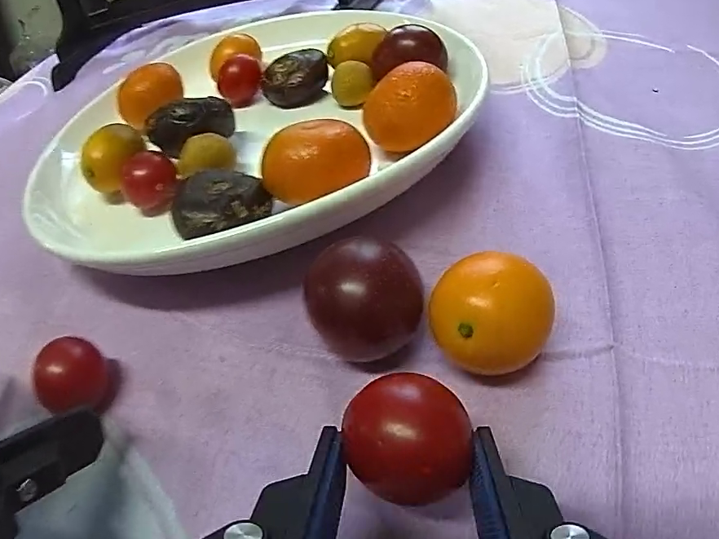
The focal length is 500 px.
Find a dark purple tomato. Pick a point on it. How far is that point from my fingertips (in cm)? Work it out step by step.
Where the fingertips would meet: at (412, 453), depth ≈ 12.9 cm
Dark purple tomato: at (363, 297), depth ≈ 14.5 cm
Forward = object depth − fingertip depth = 14.5 − 12.9 = 1.6 cm
Right of the fingertips ≈ -1.4 cm
Down from the fingertips ≈ -4.2 cm
Distance = √(forward² + right² + down²) = √(1.6² + (-1.4)² + (-4.2)²) = 4.7 cm
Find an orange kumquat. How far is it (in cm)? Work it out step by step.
Position in the image: (491, 312)
Opposite edges: (462, 369), (519, 256)
Size in the image = √((519 − 462)² + (369 − 256)²) = 127 px
Actual size ≈ 3.7 cm
Depth = focal length × actual size ÷ size in the image = 500 × 3.7 ÷ 127 = 14.6 cm
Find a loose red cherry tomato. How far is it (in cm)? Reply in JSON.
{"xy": [72, 372], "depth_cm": 14.5}
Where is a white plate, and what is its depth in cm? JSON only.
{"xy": [120, 257], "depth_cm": 15.6}
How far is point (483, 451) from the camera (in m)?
0.109
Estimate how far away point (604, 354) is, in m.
0.156
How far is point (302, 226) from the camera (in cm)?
16.4
